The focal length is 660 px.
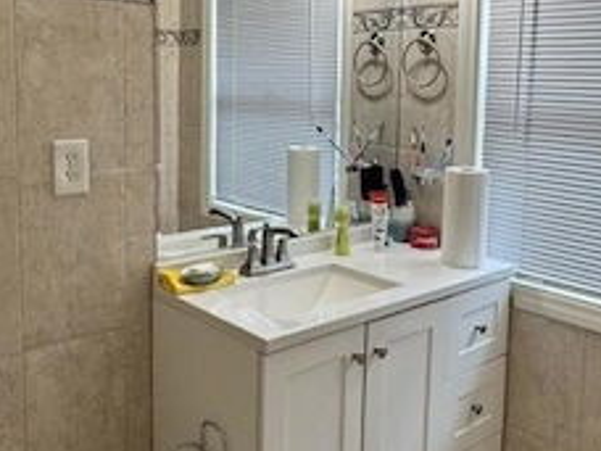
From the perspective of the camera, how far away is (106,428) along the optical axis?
6.12 ft

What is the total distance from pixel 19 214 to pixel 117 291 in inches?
13.2

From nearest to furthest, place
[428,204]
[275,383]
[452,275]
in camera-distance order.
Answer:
[275,383] → [452,275] → [428,204]

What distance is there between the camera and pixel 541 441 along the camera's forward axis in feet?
7.03

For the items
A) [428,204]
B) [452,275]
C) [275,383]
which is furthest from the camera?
[428,204]

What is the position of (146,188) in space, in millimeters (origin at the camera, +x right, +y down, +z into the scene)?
(-414, -110, 1822)

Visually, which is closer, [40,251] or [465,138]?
[40,251]

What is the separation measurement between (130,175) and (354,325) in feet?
2.33

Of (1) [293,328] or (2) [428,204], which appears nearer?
(1) [293,328]

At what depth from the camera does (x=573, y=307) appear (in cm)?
199

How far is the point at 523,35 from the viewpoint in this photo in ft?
6.65

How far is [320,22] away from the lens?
2.18m

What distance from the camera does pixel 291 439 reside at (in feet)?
5.34

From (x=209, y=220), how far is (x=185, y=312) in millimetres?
338

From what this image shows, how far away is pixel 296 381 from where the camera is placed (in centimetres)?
160

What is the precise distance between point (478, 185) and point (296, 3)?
2.72 feet

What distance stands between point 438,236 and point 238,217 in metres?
0.72

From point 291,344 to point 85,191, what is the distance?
653 mm

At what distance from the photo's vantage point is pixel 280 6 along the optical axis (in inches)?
81.0

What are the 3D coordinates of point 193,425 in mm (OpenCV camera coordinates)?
(-267, 499, 1777)

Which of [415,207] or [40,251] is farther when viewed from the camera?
[415,207]

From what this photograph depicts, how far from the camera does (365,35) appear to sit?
90.7 inches

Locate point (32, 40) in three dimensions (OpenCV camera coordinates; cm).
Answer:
(-63, -44, 156)
